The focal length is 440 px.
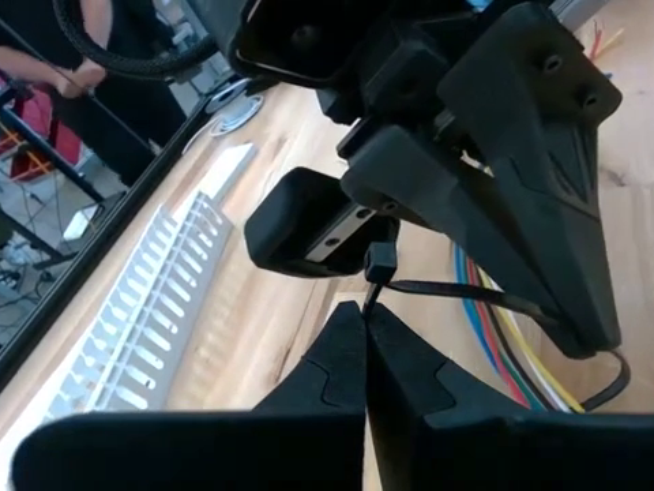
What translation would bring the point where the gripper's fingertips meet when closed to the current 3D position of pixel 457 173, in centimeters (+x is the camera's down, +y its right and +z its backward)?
(-4.1, 2.8, -2.1)

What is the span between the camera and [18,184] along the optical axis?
306.0 cm

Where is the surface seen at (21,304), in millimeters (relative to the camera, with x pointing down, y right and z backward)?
(326, -1680, -2393)

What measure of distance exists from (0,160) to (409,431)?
378.3 centimetres

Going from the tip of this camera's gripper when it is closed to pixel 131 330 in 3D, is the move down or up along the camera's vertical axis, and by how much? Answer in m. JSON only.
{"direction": "down", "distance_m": 0.036}

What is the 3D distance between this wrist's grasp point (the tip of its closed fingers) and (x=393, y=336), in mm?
24

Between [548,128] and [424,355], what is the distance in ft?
0.28

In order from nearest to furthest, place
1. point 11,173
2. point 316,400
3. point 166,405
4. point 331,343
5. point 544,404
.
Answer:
point 316,400, point 331,343, point 544,404, point 166,405, point 11,173

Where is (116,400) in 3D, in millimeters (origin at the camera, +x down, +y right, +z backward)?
(93, -127, -262)

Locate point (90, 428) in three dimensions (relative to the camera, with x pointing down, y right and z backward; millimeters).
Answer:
(14, -19, -34)

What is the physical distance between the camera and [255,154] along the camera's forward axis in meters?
0.49

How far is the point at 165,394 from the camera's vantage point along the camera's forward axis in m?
0.29

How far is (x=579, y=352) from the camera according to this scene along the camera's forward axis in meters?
0.10

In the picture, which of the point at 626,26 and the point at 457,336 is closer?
the point at 457,336

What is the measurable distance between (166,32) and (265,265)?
2896mm

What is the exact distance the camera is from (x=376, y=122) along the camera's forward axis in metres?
0.14

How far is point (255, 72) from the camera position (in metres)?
0.13

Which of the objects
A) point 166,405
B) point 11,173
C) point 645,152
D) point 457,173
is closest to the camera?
point 457,173

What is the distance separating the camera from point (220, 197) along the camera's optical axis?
0.46 meters

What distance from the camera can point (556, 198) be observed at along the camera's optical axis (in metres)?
0.11

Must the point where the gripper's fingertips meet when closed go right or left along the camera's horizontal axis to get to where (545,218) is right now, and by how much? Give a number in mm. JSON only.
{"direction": "right", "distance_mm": 44}

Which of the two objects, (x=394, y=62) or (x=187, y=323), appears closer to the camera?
(x=394, y=62)

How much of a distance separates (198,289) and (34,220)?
3.30m

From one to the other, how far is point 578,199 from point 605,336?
0.04 m

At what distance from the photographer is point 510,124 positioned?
116 millimetres

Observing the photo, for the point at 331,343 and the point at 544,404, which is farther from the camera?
the point at 544,404

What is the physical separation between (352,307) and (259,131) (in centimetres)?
46.1
